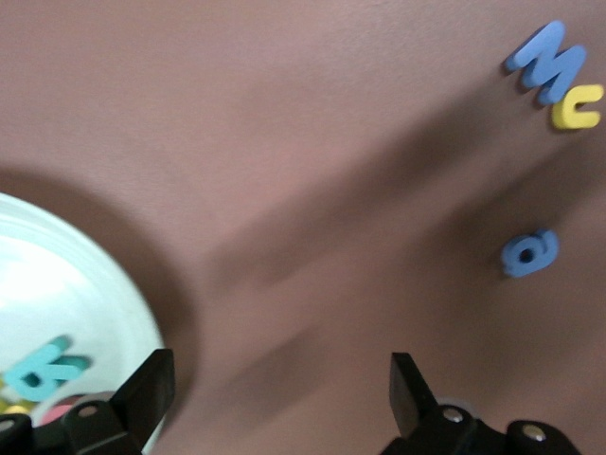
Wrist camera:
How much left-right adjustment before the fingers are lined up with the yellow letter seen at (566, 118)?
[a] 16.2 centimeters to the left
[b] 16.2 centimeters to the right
[b] 16.2 centimeters to the right

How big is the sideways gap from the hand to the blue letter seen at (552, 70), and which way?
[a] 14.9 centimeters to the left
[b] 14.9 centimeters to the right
[b] 14.9 centimeters to the right

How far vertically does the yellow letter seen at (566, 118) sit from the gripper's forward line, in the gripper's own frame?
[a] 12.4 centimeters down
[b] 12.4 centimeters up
[b] 12.4 centimeters up

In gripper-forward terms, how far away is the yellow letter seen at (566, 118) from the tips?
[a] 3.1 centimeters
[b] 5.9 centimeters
[b] 5.9 centimeters

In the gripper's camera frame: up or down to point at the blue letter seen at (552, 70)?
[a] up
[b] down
[a] up

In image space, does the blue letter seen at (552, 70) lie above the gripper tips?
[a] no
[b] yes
[b] yes

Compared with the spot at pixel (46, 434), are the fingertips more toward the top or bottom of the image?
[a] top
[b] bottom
[a] top

